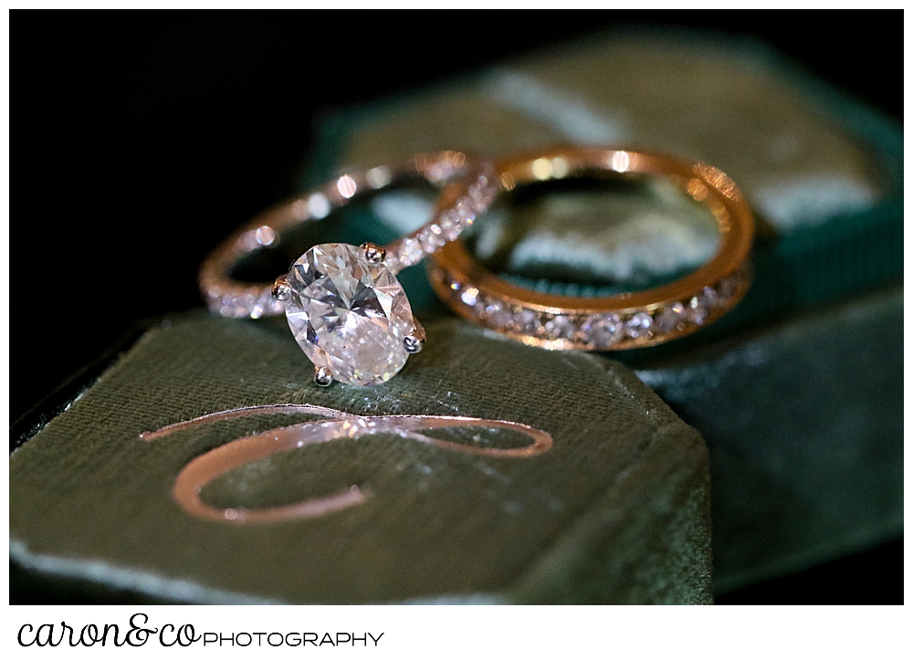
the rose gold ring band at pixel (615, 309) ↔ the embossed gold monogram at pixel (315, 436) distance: 21 millimeters
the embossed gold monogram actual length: 21 millimeters
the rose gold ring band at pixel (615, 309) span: 21 millimeters
